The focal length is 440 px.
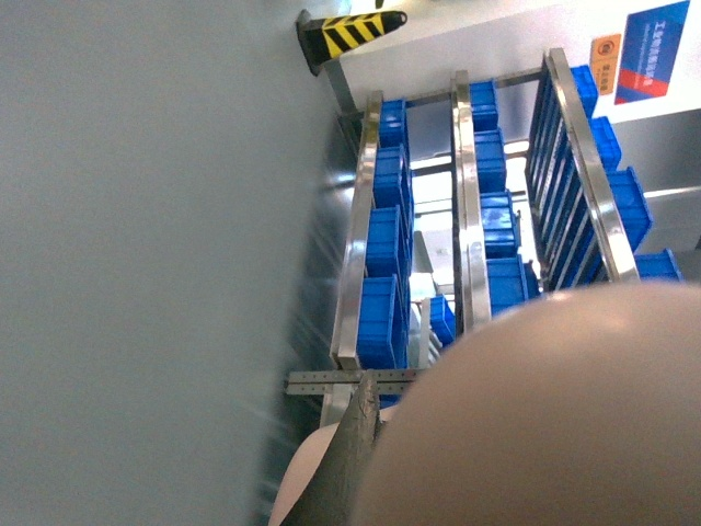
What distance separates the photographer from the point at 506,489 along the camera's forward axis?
0.056 m

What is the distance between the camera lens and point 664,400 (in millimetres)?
56

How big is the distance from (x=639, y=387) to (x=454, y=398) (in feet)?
0.081

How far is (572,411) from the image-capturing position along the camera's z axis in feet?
0.190

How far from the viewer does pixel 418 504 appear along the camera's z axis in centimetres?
6.1

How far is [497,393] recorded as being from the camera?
6.4cm

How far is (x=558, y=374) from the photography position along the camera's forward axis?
2.43 inches

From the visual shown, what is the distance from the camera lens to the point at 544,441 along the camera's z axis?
0.187ft

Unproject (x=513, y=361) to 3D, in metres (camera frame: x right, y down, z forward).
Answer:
(0.023, 0.013, 0.066)

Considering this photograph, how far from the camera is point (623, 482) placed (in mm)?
52

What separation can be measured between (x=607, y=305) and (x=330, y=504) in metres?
0.059

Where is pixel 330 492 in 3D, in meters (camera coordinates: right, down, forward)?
(-0.006, 0.041, 0.082)

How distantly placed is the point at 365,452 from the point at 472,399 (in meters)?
0.035

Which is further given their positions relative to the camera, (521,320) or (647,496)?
(521,320)

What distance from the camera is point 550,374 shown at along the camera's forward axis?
0.062 m

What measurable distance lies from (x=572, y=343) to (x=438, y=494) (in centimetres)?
2.9

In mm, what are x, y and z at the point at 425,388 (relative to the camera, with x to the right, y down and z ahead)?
(11, 19, 74)
